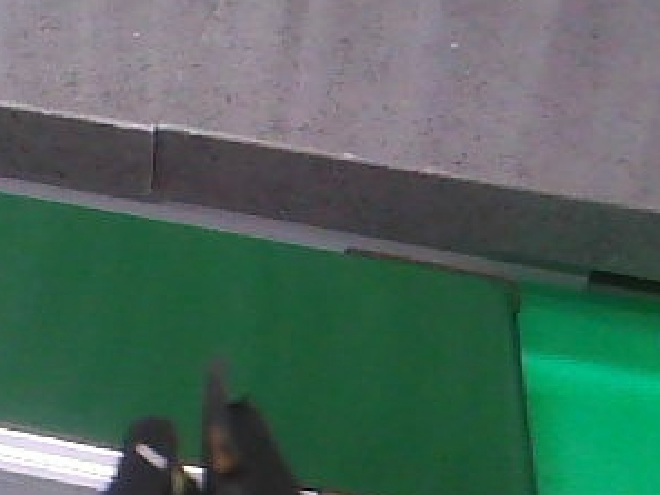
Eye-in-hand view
estimated depth of the point at (x=274, y=389): 43 cm
3D distance between the point at (x=312, y=118) and the point at (x=438, y=409): 19 cm
distant one of the point at (x=312, y=118), the point at (x=438, y=409): The point at (x=312, y=118)
the point at (x=565, y=72) camera depth: 66 cm
the point at (x=90, y=54) range from camera: 59 cm
Euclidean the point at (x=532, y=289)–the point at (x=414, y=280): 10 cm
distance the point at (x=90, y=54) to the point at (x=274, y=389): 26 cm
